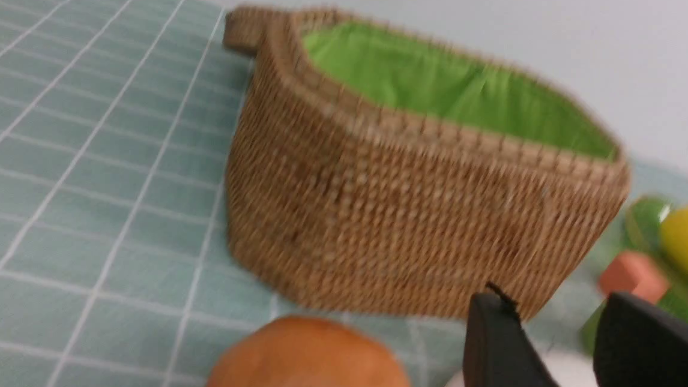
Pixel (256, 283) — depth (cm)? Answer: about 32.0 cm
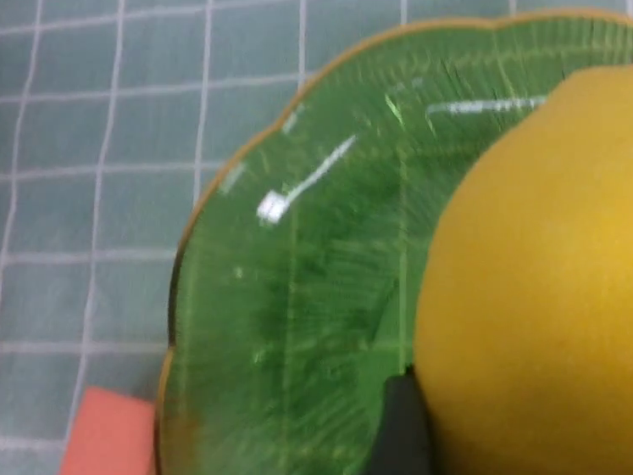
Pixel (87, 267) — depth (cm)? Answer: about 35.7 cm
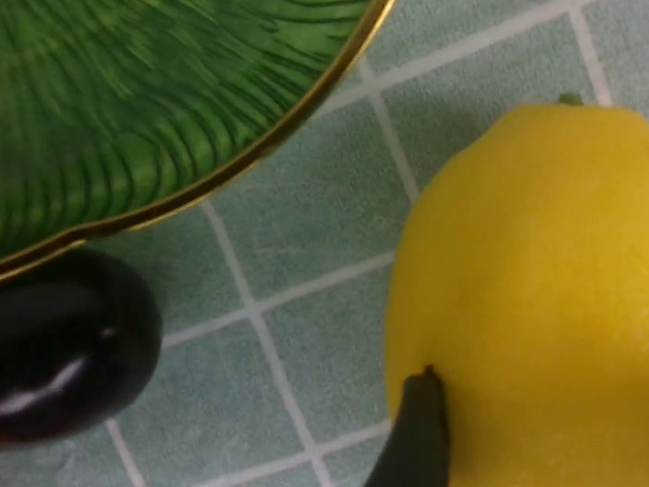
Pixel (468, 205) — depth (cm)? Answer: about 11.9 cm
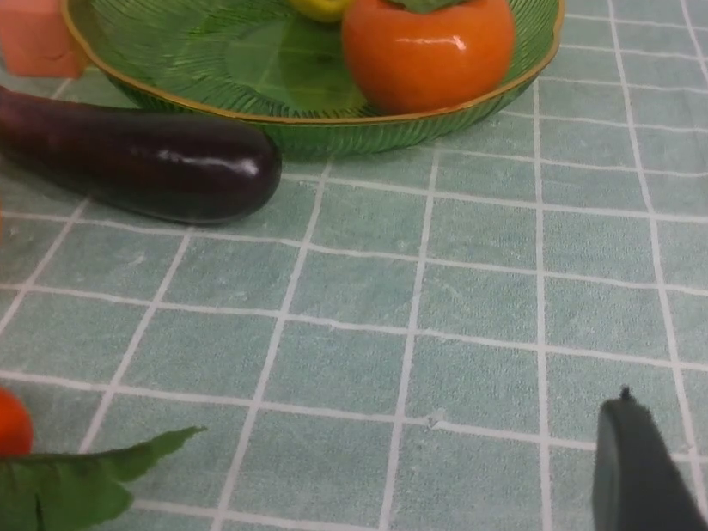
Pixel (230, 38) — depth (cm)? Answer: about 44.3 cm
